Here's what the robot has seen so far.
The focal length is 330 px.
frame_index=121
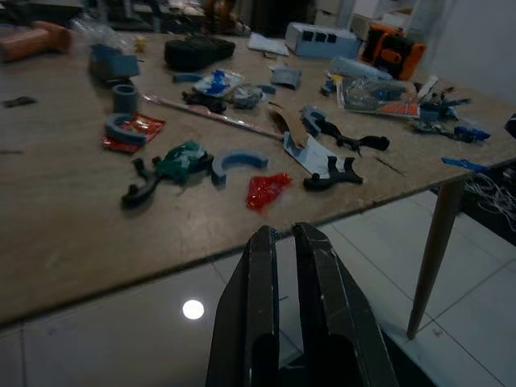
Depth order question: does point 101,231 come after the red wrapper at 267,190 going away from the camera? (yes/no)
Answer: No.
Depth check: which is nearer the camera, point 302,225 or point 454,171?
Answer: Point 302,225, by the look of it.
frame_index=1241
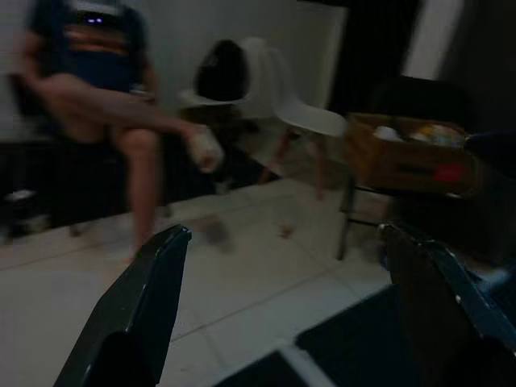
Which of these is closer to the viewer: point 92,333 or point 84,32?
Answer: Closer: point 92,333
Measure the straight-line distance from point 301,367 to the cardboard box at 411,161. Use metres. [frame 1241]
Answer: The distance is about 0.70 meters.
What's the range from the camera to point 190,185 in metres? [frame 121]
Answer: The camera is 0.34 meters from point 190,185.
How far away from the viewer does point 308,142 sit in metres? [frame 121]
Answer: Looks like 0.44 meters.
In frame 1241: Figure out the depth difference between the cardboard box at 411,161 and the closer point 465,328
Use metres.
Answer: Depth difference is 0.97 meters.
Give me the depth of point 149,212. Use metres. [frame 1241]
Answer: Around 1.08 meters.
